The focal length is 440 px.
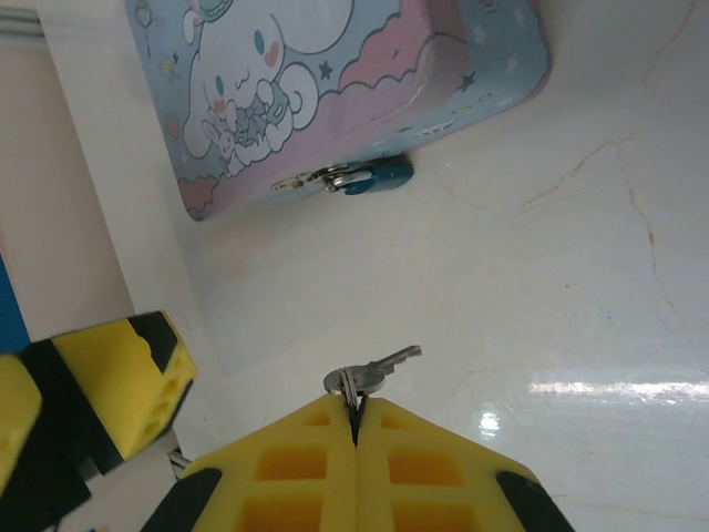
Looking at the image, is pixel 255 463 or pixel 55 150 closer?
pixel 255 463

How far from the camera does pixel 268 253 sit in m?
0.33

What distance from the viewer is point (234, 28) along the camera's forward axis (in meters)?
0.16

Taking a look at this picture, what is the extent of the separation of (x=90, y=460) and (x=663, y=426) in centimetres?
22.2

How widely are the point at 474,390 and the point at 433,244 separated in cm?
7.6

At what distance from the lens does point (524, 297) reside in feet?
0.61

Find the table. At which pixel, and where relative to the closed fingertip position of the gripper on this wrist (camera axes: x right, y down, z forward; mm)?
(532, 288), offset (74, -24, 87)

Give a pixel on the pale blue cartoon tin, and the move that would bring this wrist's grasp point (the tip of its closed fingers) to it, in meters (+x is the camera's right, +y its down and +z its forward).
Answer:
[332, 67], offset (-0.007, -0.093, 0.037)

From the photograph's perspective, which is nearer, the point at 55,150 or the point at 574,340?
the point at 574,340

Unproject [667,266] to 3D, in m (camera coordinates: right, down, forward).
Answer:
(0.105, 0.000, 0.144)

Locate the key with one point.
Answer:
(381, 368)

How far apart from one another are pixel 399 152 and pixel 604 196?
0.287 ft

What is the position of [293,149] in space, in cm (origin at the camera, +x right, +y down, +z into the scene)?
(-2.1, -4.2, 15.5)

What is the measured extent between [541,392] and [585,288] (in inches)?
2.11

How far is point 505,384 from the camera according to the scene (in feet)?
0.67

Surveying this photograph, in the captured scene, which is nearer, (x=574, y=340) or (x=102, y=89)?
(x=574, y=340)

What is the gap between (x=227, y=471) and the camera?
6.3cm

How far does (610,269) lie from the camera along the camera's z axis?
0.16 meters

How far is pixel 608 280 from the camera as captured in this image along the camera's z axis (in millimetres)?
158

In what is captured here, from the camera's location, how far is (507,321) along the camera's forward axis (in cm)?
19.3

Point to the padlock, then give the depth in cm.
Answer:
(377,174), 19.6 cm
